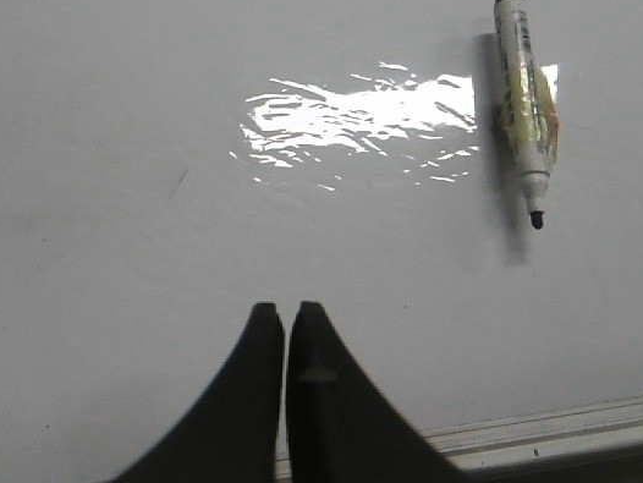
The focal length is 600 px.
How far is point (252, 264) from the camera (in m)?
0.288
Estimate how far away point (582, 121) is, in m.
0.322
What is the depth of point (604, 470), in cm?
25.7
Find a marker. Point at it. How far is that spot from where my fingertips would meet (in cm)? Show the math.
Where the fingertips would meet: pixel (284, 346), depth ~ 11.6 cm
Marker: pixel (528, 119), depth ~ 29.2 cm
Forward = object depth - fingertip depth = 29.2 - 11.6 = 17.6 cm
Right of the fingertips ~ 11.7 cm
Down from the fingertips ~ -6.0 cm
Straight-line distance = sqrt(forward**2 + right**2 + down**2) = sqrt(17.6**2 + 11.7**2 + (-6.0)**2) = 22.0 cm
